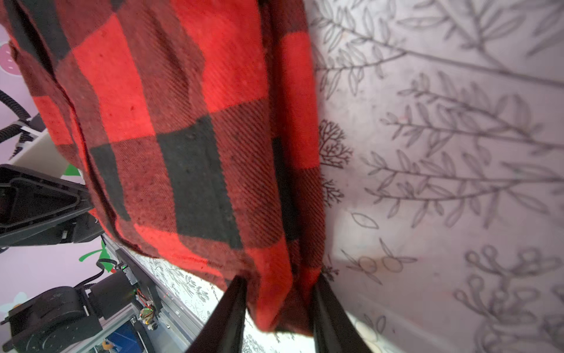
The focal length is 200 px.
Determine, in the wrist camera frame, whether the TCP must shift up or down to point straight at the fabric at (173, 90).
up

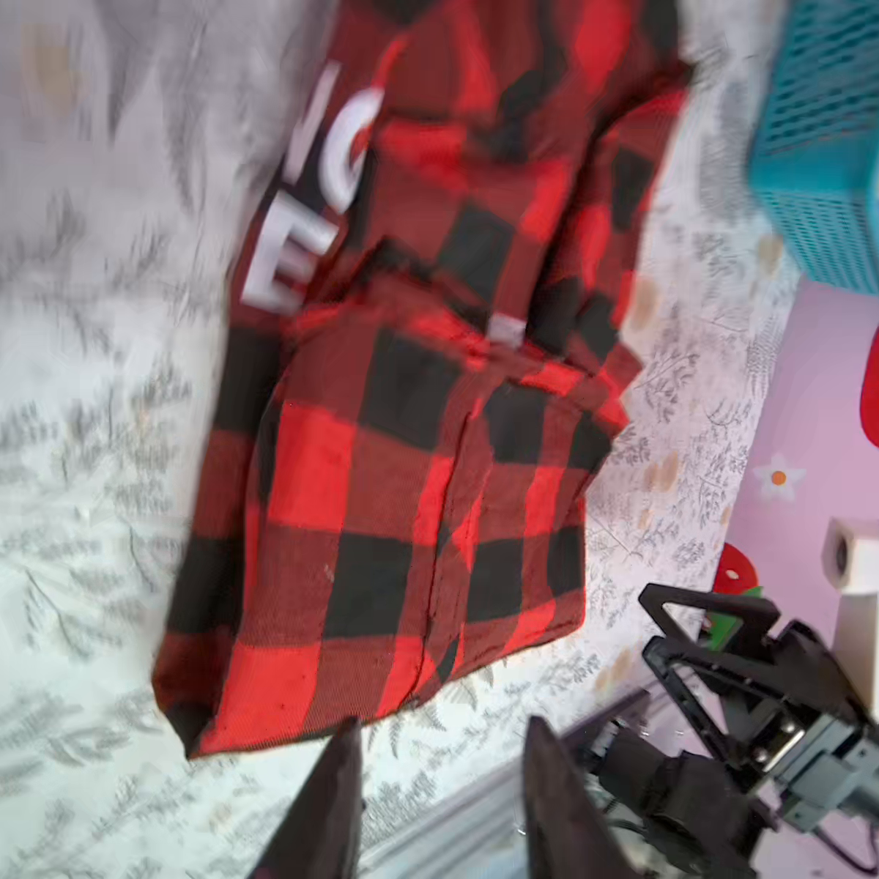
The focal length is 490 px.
Determine, in the wrist camera frame, whether the TCP must shift up or down to point straight at the cloth at (493, 114).
up

